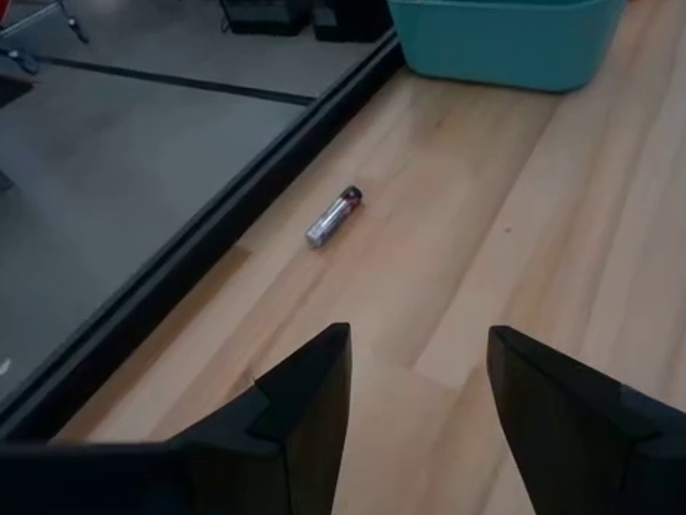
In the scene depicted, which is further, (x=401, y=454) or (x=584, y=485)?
(x=401, y=454)

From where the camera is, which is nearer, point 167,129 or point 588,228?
point 588,228

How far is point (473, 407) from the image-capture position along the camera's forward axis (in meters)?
0.18

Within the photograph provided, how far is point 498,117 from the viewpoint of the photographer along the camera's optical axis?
0.990 feet

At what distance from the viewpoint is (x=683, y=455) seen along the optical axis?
48 mm

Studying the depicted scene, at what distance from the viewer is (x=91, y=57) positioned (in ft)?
9.95

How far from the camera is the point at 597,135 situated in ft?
0.88

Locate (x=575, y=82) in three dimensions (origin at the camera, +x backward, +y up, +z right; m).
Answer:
(-0.294, 0.112, 0.149)

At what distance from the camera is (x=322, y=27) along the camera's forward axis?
2.42 metres

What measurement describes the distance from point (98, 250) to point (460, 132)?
168.7 centimetres

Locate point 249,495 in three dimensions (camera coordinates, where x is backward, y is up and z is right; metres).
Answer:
(-0.046, -0.023, -0.009)

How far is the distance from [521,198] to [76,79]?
126.67 inches

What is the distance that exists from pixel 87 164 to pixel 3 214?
375 millimetres

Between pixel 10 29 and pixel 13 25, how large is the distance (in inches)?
1.76

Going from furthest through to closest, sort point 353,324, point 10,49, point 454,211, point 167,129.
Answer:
point 10,49, point 167,129, point 454,211, point 353,324

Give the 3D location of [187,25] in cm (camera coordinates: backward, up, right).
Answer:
(-303.1, 145.0, -96.3)

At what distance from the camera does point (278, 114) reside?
80.85 inches

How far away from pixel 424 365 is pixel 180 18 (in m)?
3.52

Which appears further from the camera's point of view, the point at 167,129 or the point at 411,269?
the point at 167,129

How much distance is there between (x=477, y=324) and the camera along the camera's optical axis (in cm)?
20.6

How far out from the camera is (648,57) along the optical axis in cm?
30.6

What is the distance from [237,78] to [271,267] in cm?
233.6

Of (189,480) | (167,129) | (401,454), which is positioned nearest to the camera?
(189,480)
